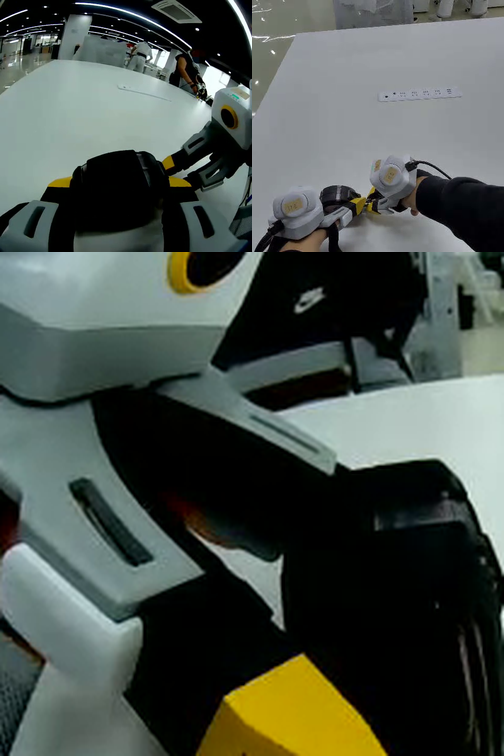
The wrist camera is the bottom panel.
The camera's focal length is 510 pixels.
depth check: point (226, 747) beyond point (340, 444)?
no

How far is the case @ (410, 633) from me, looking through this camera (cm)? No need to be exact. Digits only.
10

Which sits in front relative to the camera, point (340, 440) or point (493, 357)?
point (340, 440)

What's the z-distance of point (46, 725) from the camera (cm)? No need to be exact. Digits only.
23

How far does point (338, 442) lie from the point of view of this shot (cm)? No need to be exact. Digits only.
39

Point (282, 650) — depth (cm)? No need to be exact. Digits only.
9

